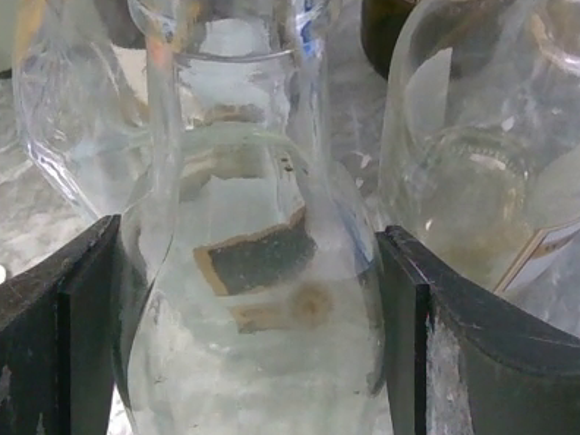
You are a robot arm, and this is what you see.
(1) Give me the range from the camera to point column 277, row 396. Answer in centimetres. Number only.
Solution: 13.2
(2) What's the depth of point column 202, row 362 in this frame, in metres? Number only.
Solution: 0.127
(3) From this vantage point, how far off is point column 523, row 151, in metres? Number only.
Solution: 0.204
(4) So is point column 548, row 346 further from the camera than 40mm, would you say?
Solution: yes
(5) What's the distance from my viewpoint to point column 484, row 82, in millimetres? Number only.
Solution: 198
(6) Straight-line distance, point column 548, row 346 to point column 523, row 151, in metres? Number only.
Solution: 0.139
